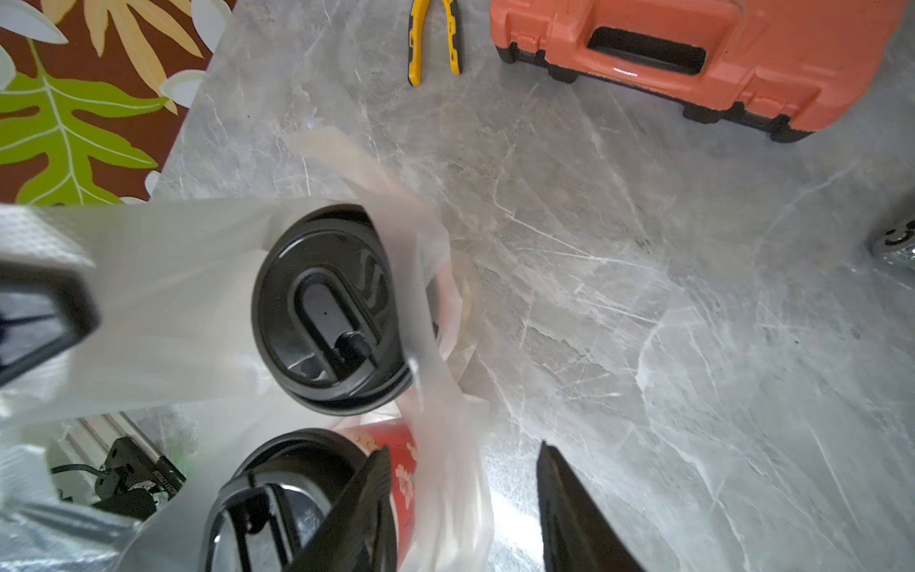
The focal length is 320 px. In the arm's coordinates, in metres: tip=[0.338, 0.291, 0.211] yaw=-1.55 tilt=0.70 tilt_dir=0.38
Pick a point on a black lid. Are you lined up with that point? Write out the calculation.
Black lid: pixel (322, 306)
Spot straight below the gripper: (521, 389)
Offset right in the image ≈ -0.063 m
Offset up in the image ≈ 0.048 m
Image right, in the arm's axes = (cos(yaw), sin(yaw)) = (cos(-1.55), sin(-1.55)) = (0.021, -1.000)
Image up, in the arm's axes = (-sin(yaw), cos(yaw)) = (1.000, 0.021)
Move = offset right * image right + offset up * image up = -0.063 * (0.021, -1.000) + 0.048 * (1.000, 0.021) = (0.047, 0.064) m
Goal = tip + move = (0.338, 0.291) + (0.047, 0.064) = (0.385, 0.355) m
Distance to move = sqrt(0.047^2 + 0.064^2) = 0.079 m
Lined up (within 0.02 m)? 0.079 >= 0.02, so no
